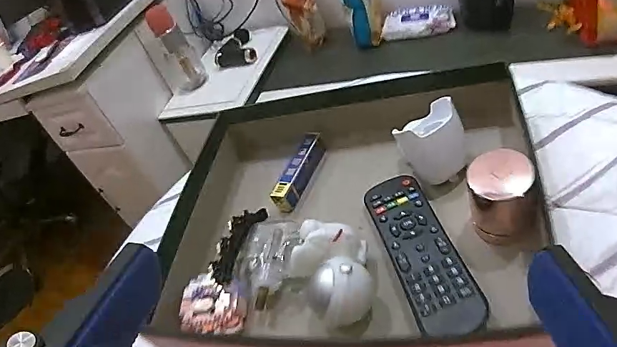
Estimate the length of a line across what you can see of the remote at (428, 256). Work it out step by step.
Actual size ~ 4.1 cm
Opposite edges: (397, 270), (453, 246)
Size in the image = sqrt((453 - 397)**2 + (270 - 246)**2) = 61 px
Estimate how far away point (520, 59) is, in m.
0.928
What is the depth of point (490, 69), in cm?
35.7
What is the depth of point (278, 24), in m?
1.335
